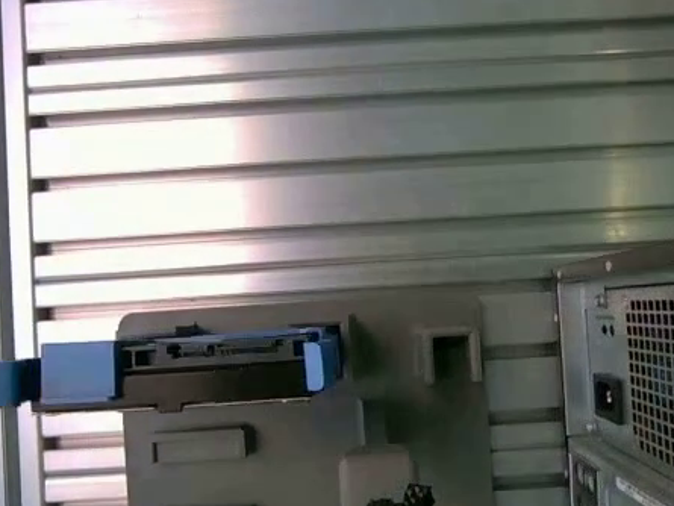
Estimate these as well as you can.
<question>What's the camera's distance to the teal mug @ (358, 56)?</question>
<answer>I can't find the teal mug in this picture.</answer>
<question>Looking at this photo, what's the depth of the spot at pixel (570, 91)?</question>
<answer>14.7 in</answer>
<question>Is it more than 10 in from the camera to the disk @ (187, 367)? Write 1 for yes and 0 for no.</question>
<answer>0</answer>
